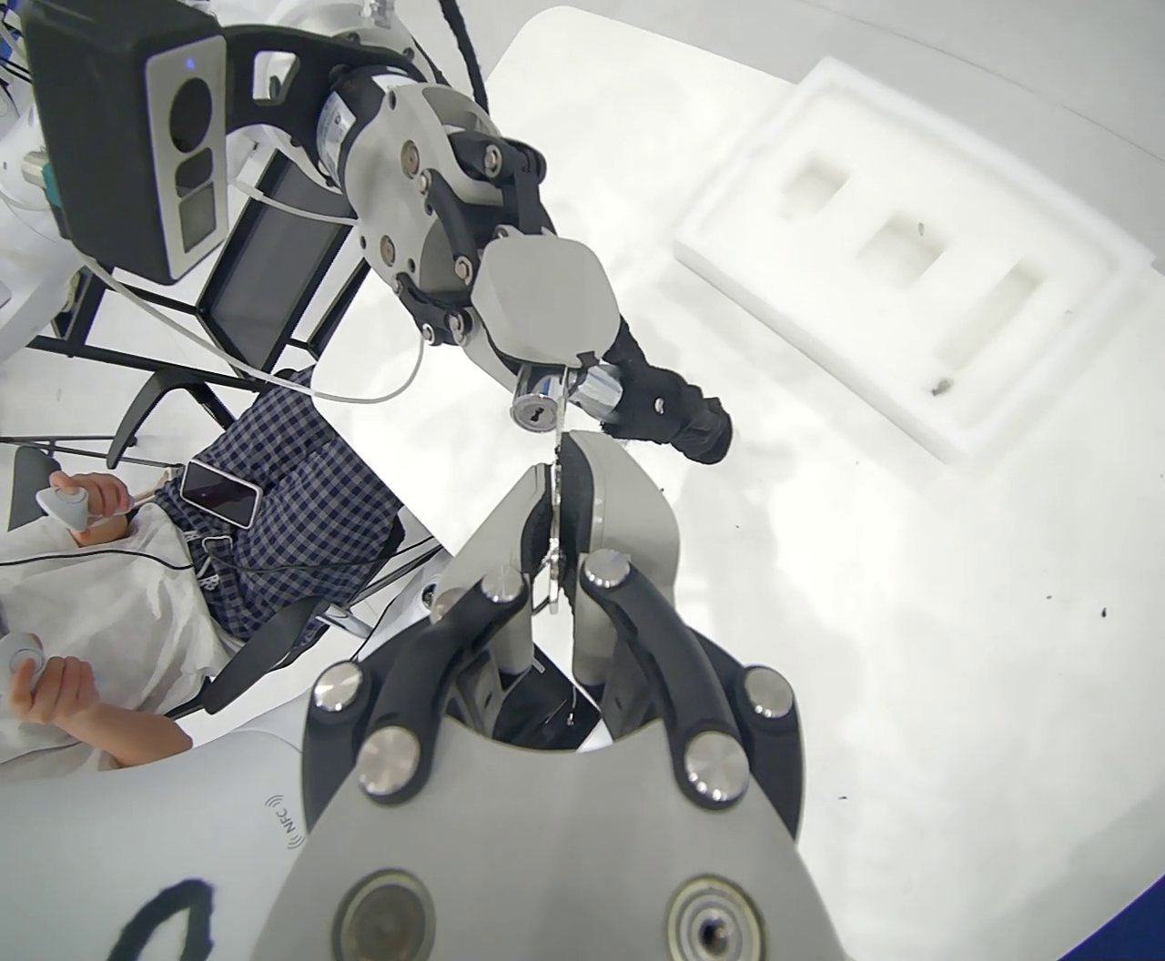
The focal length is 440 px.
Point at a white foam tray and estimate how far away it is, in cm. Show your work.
Pixel: (912, 271)
Edges: (821, 364), (989, 143)
Apparent span = √((989 - 821)² + (364 - 143)²) = 278 px
True span ≈ 21.4 cm
Depth = focal length · true span / apparent span = 440 · 21.4 / 278 = 33.9 cm
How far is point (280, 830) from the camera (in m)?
0.268
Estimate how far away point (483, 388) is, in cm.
50.9
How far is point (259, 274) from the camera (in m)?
1.018
